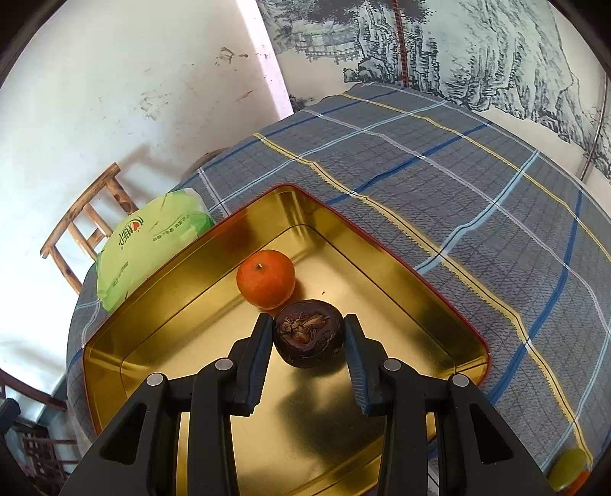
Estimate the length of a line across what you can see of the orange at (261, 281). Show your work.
Real size ≈ 3.9 cm
Edge pixels: (241, 294), (293, 264)
Size in pixels = √((293 − 241)² + (294 − 264)²) = 60 px
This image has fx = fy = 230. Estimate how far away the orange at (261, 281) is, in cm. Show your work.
Distance = focal length × real size ÷ size in pixels = 230 × 3.9 ÷ 60 = 14.9 cm
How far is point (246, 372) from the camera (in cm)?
7.5
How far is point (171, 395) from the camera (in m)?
0.063
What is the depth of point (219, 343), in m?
0.162
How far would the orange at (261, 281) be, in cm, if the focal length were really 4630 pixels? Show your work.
Distance = focal length × real size ÷ size in pixels = 4630 × 3.9 ÷ 60 = 300.9 cm
